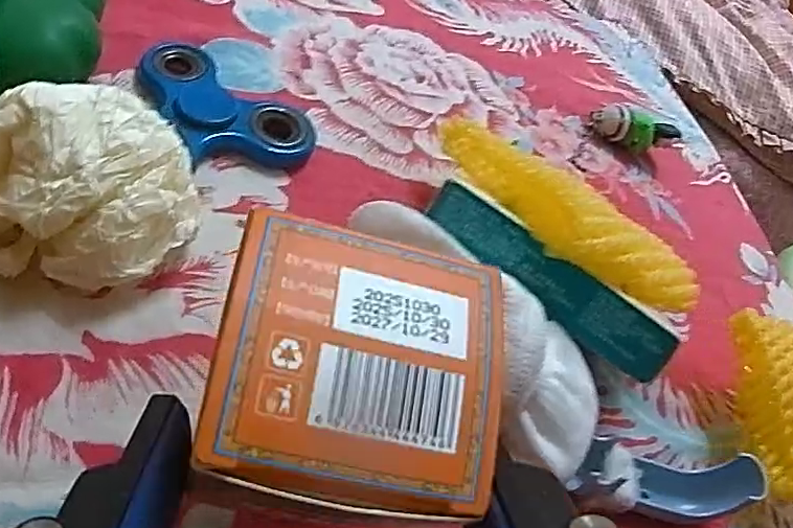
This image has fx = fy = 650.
Working leftmost-first in the camera view, which should be grasped before the other, the blue spinner or the white sock located at x=551, y=380?
A: the blue spinner
B: the white sock
A
Suppose the white sock located at x=551, y=380 was accidentally set down in the blue spinner's spot. To return it, should it go right or left in this view?
A: left
B: right
B
